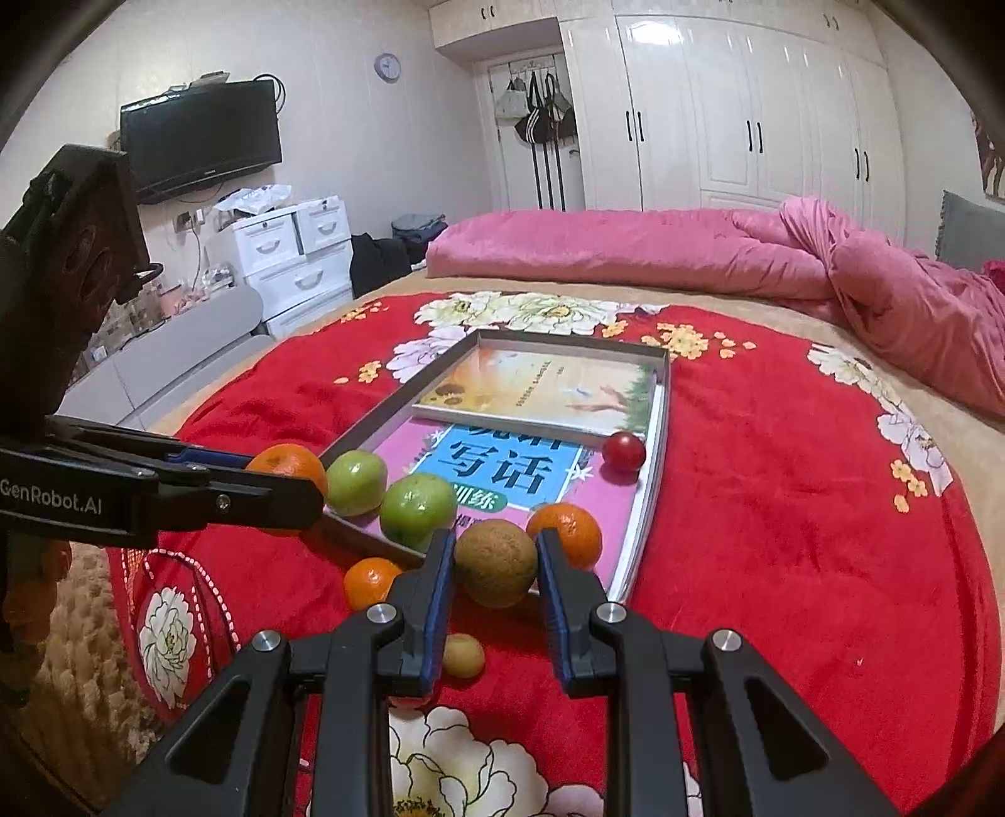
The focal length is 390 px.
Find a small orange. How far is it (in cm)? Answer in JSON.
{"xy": [581, 537], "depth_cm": 17.9}
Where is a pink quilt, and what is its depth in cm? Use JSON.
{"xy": [696, 253], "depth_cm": 60.8}
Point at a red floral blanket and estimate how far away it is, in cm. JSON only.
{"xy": [814, 526], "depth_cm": 18.8}
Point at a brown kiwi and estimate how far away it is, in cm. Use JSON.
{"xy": [494, 554], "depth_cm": 10.5}
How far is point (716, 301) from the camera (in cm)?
58.5
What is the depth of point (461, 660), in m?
0.16
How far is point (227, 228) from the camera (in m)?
1.00
